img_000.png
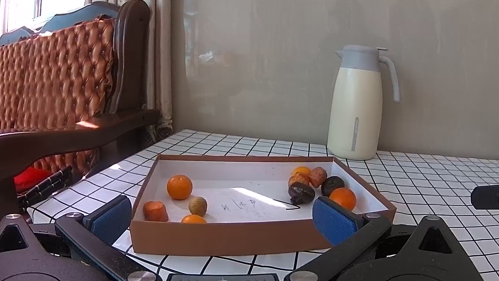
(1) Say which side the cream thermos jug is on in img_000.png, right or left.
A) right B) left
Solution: A)
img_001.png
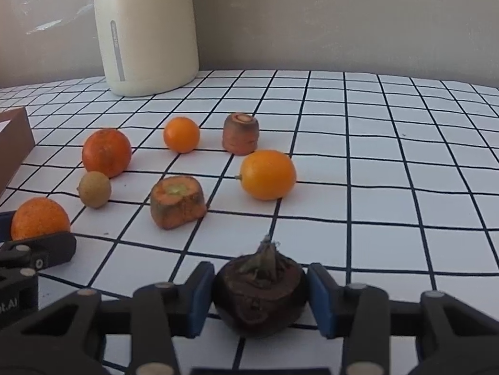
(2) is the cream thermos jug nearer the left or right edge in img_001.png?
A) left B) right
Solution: A)
